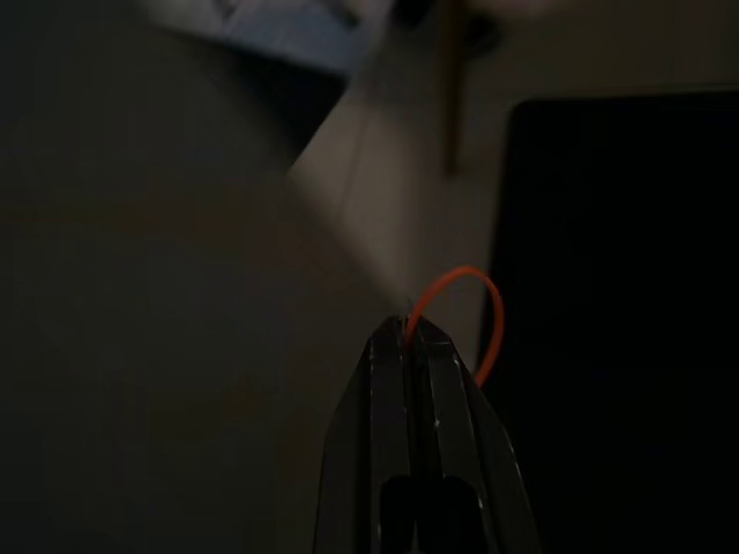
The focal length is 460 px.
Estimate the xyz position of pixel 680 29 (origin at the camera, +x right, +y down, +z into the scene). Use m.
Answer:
(0.566, -0.455, 0.847)

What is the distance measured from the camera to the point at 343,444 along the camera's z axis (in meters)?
0.07

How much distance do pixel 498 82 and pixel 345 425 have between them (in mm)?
968

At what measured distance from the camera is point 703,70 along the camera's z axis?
817 millimetres

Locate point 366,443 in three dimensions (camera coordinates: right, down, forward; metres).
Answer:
(-0.001, 0.025, 0.071)

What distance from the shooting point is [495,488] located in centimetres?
6.5

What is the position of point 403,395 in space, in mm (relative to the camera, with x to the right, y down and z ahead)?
(5, 20, 78)

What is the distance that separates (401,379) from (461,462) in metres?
0.02

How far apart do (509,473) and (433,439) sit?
1.2 cm

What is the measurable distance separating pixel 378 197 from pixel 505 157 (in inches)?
9.78

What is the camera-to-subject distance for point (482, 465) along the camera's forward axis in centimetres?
6.8

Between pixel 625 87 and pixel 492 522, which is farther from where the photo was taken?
pixel 625 87

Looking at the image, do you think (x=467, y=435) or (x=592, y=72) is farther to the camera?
(x=592, y=72)

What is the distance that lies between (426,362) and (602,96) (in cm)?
93.7

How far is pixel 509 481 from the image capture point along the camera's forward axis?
2.60 inches

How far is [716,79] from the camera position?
2.650 ft

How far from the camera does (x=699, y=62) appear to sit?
0.82 metres

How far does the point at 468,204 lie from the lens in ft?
2.80

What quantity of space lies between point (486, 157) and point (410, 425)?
2.830 ft

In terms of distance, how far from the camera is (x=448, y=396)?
0.08m
